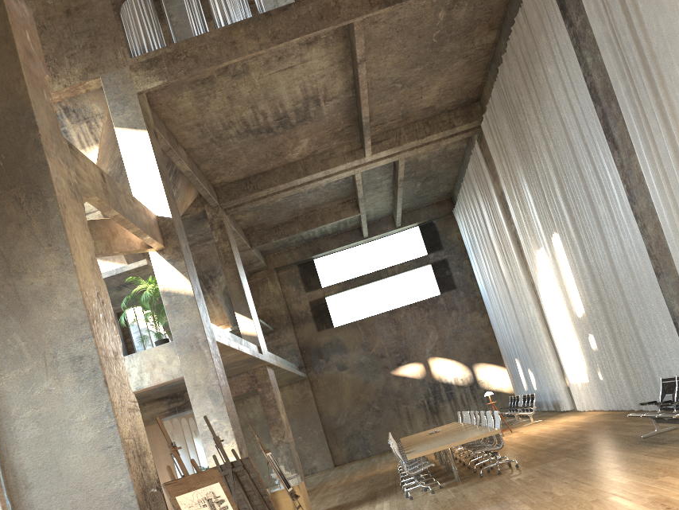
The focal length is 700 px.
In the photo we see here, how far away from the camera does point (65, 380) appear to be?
19.1ft

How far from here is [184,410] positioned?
19.8 meters

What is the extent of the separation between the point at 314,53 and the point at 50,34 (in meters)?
5.34

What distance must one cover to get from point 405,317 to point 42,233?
24040 mm

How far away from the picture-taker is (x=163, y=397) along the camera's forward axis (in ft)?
65.2

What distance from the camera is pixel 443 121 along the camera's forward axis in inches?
831

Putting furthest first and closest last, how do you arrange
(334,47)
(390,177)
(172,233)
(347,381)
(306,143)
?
(347,381)
(390,177)
(306,143)
(334,47)
(172,233)

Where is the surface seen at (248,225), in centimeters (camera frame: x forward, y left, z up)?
(2541, 327, 103)

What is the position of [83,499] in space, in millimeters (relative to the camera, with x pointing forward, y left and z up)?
(5594, 2151, -2031)

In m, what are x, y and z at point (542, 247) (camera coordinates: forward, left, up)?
(18.25, -5.21, 0.16)

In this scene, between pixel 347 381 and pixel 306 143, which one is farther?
pixel 347 381

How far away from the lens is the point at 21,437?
5746 millimetres

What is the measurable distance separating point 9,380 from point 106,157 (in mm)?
10151

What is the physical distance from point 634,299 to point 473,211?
12619mm

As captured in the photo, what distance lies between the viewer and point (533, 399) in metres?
20.4

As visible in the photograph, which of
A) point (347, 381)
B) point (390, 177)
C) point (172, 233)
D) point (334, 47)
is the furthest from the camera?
point (347, 381)

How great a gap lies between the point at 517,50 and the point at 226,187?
361 inches

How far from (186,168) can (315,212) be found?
8988mm

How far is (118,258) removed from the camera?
51.9 feet

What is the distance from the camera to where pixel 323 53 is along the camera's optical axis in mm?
15939

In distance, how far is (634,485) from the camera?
24.7 ft

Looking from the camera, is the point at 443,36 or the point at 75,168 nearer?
the point at 75,168

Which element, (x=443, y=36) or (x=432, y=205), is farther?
(x=432, y=205)
